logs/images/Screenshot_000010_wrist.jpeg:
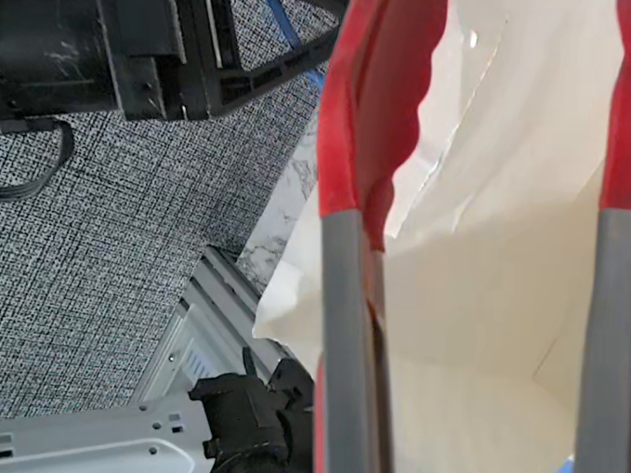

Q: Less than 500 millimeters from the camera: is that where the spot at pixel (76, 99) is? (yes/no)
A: Yes.
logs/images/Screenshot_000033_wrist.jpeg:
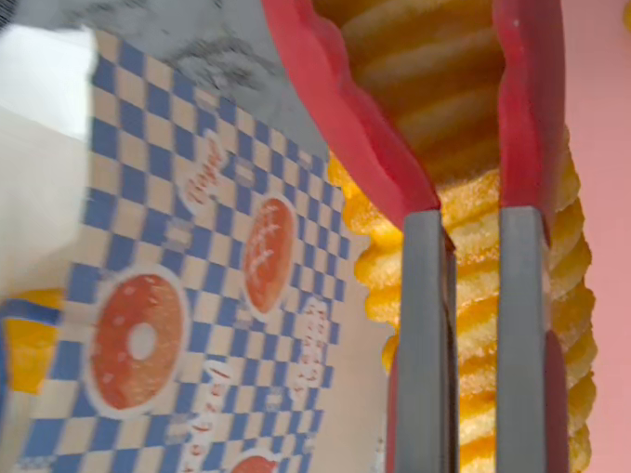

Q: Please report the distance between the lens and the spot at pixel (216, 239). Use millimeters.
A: 280 millimeters.
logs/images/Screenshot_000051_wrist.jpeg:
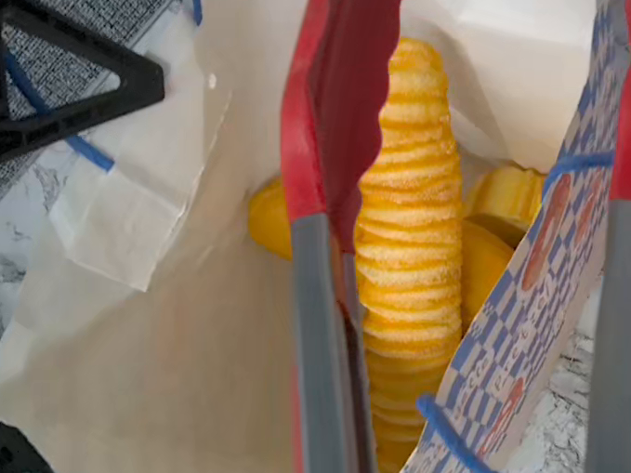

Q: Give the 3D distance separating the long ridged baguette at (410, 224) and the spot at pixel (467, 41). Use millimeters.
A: 90 millimeters.
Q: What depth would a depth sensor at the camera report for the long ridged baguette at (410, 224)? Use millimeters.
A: 314 millimeters.
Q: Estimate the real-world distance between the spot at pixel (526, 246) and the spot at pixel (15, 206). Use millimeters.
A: 608 millimeters.
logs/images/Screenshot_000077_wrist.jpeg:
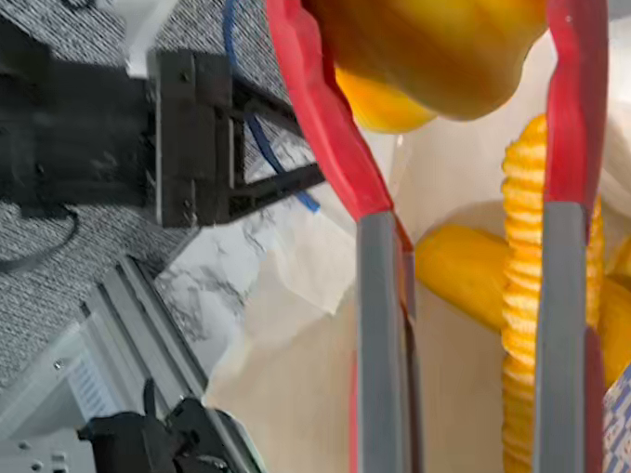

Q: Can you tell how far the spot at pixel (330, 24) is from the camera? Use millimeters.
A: 133 millimeters.
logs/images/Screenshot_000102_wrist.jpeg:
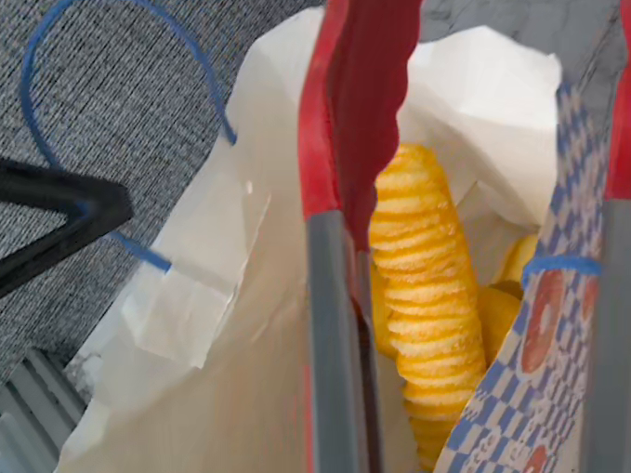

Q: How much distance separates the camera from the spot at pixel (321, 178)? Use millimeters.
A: 103 millimeters.
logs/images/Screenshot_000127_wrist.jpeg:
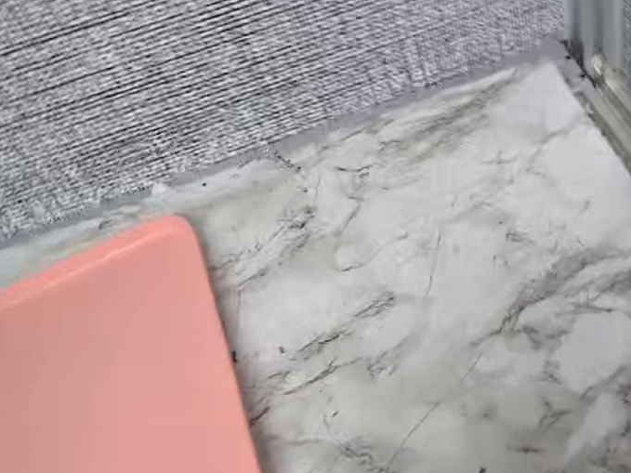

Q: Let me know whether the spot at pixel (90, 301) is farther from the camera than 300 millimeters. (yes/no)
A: Yes.
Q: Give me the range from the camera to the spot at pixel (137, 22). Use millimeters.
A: 478 millimeters.
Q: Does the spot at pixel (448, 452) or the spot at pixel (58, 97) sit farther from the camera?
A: The spot at pixel (58, 97).
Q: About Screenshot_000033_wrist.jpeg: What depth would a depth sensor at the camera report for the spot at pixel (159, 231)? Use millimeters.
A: 255 millimeters.
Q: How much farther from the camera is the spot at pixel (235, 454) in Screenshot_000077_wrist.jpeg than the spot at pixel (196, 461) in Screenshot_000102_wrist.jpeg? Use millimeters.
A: 267 millimeters.
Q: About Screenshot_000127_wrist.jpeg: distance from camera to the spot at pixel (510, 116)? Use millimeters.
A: 465 millimeters.
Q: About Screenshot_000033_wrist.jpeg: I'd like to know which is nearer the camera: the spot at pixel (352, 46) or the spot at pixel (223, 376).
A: The spot at pixel (352, 46).
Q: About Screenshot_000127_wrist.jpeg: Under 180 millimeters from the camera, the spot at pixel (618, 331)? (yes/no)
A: No.
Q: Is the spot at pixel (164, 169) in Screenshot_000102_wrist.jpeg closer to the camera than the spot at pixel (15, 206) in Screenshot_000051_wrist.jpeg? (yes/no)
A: No.
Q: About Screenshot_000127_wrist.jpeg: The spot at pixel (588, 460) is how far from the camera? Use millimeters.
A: 277 millimeters.
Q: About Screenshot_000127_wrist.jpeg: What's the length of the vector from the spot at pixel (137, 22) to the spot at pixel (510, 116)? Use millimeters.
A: 266 millimeters.
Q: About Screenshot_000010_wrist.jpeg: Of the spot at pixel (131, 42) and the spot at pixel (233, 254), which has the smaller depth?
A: The spot at pixel (131, 42).
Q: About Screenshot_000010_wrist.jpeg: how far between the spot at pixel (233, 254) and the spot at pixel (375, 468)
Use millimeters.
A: 794 millimeters.
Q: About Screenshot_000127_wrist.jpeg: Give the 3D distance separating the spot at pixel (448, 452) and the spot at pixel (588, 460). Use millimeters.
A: 71 millimeters.
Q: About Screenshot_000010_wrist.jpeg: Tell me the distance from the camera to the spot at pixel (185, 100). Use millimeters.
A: 247 millimeters.
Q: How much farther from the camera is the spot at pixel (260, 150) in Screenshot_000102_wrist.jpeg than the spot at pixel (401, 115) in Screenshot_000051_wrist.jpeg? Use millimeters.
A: 67 millimeters.
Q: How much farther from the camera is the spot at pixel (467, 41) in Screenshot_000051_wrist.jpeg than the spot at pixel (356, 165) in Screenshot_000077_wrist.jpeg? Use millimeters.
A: 202 millimeters.
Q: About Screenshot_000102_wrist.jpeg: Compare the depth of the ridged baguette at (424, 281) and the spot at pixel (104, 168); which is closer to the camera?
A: The ridged baguette at (424, 281).
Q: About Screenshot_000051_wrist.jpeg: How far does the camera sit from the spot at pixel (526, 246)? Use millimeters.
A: 205 millimeters.
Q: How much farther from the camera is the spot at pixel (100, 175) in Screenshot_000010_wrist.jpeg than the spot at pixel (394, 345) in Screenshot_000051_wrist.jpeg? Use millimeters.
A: 434 millimeters.
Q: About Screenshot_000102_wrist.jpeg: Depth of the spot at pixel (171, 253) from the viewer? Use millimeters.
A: 361 millimeters.
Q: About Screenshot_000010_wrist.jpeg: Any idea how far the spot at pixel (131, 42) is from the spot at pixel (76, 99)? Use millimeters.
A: 37 millimeters.
